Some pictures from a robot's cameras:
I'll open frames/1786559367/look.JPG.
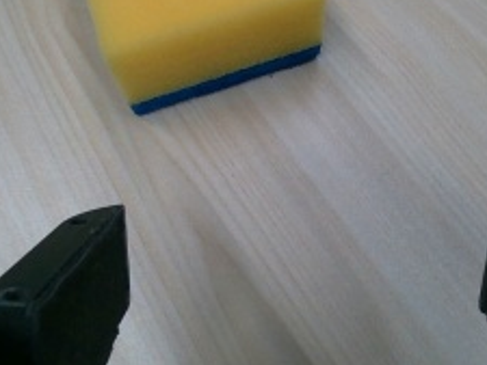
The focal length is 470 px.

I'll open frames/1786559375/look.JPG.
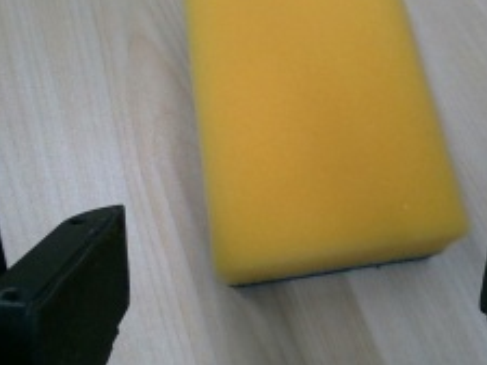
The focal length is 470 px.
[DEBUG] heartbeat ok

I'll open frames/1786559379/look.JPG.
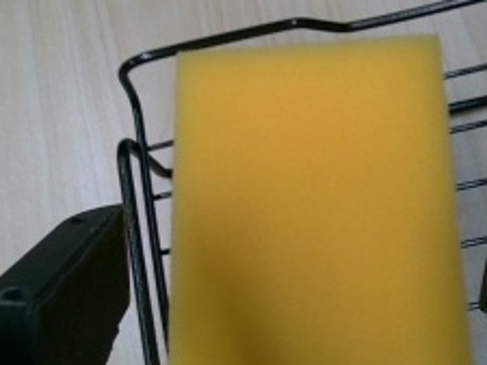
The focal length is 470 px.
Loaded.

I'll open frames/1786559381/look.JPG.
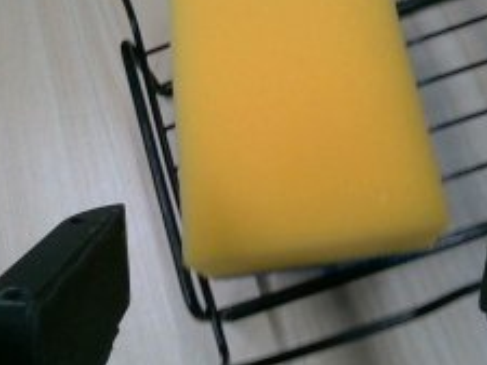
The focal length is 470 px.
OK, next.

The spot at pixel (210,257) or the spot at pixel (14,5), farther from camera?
The spot at pixel (14,5).
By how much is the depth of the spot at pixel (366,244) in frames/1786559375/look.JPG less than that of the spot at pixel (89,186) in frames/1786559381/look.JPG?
9 cm.
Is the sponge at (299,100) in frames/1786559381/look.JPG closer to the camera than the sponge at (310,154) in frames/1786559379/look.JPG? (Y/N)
N.
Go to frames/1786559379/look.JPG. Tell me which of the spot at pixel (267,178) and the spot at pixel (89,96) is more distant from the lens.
The spot at pixel (89,96).
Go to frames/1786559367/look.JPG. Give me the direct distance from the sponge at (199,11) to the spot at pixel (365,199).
8 cm.
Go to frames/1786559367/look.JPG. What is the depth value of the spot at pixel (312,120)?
16 cm.
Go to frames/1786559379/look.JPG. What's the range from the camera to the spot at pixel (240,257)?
11 cm.
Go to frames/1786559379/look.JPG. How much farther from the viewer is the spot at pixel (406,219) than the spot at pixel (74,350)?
4 cm.
